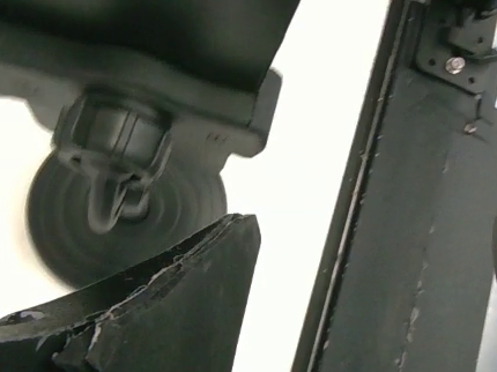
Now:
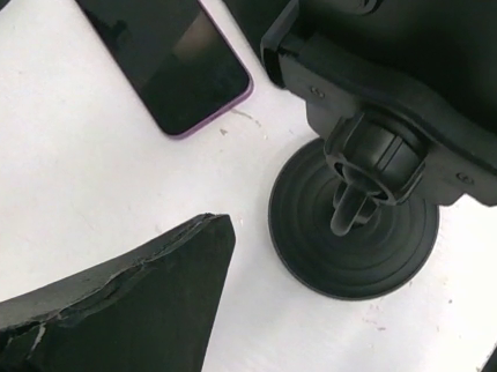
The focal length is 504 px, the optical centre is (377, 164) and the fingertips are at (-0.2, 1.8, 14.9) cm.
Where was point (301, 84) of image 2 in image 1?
[5, 82]
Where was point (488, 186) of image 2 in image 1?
[240, 139]
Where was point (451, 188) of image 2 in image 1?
[215, 153]
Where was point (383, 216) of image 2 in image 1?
[166, 201]
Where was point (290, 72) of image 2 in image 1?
out of view
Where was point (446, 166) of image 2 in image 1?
[195, 132]
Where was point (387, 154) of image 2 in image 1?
[124, 133]
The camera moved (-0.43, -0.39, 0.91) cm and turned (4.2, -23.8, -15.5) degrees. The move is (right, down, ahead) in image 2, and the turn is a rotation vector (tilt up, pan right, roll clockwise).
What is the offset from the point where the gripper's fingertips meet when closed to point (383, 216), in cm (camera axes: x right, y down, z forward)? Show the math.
Same point in image 1: (166, 201)
Lens distortion: small
Corrected for the turn = (166, 201) rotated by (-4.2, 23.8, 15.5) degrees = (377, 208)
Disparity in y = 208 - 216 = -8 px, too small to triangulate
Estimated depth ≈ 32.9 cm
Right of the camera = (x - centre x) · depth / focal length = (383 - 377) · 32.9 / 504 = 0.4 cm
Down from the camera = (y - centre y) · depth / focal length = (216 - 164) · 32.9 / 504 = 3.4 cm
From the fingertips = (right, down, depth) - fingertips = (0.4, 3.4, 32.9) - (-0.2, 1.8, 14.9) = (0.6, 1.6, 18.0) cm
Between the fingers? no
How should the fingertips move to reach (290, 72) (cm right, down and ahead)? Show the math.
Same point in image 1: out of view, so can't triangulate
Estimated depth ≈ 13.1 cm
Right of the camera = (x - centre x) · depth / focal length = (290 - 377) · 13.1 / 504 = -2.3 cm
Down from the camera = (y - centre y) · depth / focal length = (72 - 164) · 13.1 / 504 = -2.4 cm
From the fingertips = (right, down, depth) - fingertips = (-2.3, -2.4, 13.1) - (-0.2, 1.8, 14.9) = (-2.1, -4.2, -1.8) cm
Between the fingers? no
